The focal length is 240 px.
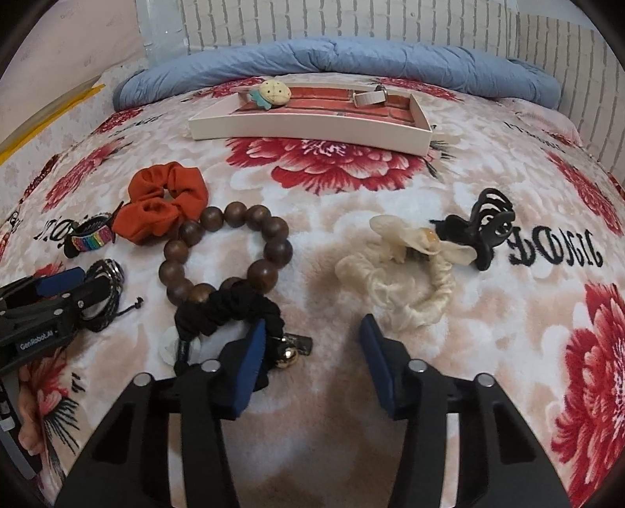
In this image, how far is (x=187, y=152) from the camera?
0.28 m

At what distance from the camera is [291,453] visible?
7.7cm

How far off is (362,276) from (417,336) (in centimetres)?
4.5

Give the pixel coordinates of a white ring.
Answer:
(367, 97)

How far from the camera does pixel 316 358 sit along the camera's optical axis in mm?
109

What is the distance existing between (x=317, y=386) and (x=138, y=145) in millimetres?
500

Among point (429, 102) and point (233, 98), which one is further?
point (429, 102)

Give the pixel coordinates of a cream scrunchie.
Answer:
(402, 281)

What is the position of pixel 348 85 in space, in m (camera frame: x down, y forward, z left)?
(-0.334, 0.392, -0.070)

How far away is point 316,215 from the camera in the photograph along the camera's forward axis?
0.608 feet

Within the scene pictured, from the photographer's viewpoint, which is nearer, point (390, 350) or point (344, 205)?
point (390, 350)

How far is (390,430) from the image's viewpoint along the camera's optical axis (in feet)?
0.27

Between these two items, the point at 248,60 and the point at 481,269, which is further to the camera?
the point at 248,60

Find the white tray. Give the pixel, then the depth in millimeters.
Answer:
(312, 128), 261 millimeters

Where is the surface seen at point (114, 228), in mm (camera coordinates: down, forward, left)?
(-21, 143, 156)

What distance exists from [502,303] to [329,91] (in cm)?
46.9

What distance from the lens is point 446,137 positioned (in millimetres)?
295

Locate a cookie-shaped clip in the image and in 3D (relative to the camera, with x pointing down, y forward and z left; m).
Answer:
(273, 93), at (-0.278, 0.348, 0.068)

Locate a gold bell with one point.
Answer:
[286, 354]

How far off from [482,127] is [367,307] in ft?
1.46

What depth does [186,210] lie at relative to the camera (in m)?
0.17

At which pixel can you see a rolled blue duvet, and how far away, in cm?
[332,65], 63.7 cm

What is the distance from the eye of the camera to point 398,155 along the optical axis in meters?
0.26
